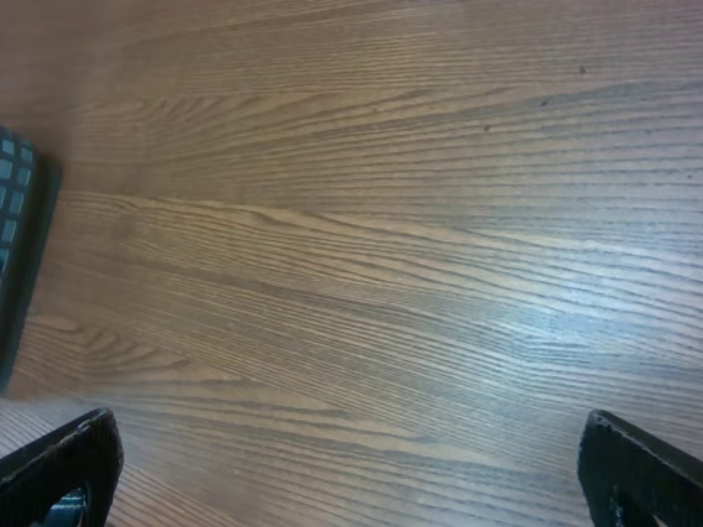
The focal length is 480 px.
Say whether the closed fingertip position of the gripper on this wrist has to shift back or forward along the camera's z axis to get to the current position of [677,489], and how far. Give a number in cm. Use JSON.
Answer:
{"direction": "back", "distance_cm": 2.7}

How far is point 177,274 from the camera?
1.666 feet

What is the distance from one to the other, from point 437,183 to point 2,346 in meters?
0.58

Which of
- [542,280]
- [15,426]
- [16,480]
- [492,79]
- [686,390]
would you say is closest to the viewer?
[16,480]

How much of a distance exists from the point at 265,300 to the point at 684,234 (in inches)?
13.21

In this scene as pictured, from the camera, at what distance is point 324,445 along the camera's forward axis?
398 millimetres

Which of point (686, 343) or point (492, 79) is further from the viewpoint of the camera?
point (492, 79)

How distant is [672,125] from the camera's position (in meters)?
0.33

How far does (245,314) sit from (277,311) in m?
0.04

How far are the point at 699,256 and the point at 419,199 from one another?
7.82 inches

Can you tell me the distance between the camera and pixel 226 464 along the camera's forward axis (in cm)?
43.7

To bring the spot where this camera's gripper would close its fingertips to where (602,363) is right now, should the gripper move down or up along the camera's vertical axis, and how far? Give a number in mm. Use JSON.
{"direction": "down", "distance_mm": 33}

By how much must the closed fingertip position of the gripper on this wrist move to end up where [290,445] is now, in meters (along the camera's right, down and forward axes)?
(-0.052, 0.124, 0.317)

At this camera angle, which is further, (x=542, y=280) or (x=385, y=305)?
(x=385, y=305)

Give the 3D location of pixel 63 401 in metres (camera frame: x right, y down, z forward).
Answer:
(-0.340, 0.164, 0.554)

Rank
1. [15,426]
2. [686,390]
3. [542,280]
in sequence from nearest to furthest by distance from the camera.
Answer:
[686,390], [542,280], [15,426]

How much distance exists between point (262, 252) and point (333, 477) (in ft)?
0.70

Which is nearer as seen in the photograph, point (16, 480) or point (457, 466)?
point (16, 480)

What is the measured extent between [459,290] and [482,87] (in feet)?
0.56

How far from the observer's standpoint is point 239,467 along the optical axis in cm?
43.0

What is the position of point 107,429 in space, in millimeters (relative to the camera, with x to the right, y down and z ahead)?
(-47, 32, 91)

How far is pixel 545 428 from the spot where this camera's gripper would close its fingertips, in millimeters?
281

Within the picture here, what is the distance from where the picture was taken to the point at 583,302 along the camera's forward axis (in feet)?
1.09

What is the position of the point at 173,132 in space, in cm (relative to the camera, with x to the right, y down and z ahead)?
(-20.9, -15.4, 55.4)

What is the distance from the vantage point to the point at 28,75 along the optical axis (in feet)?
2.40

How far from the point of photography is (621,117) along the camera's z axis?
342 millimetres

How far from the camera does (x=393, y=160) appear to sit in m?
0.42
